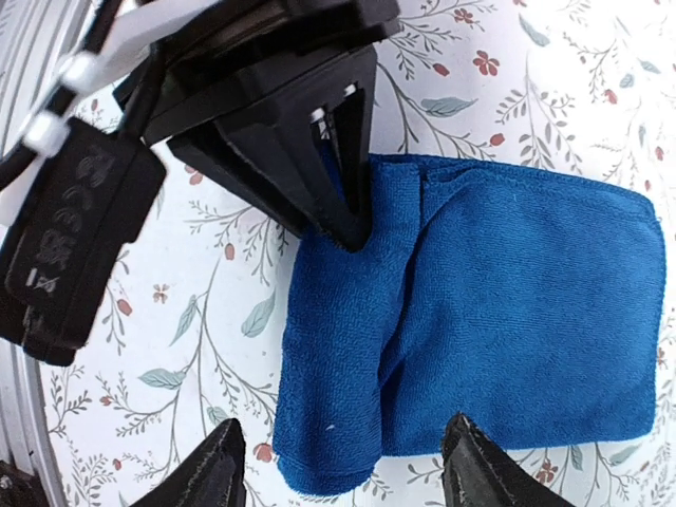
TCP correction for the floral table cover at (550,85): 126 mm to the right, 103 mm up
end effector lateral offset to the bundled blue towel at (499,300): 74 mm to the right
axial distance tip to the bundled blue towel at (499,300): 69 mm
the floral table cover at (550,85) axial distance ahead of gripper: 137 mm
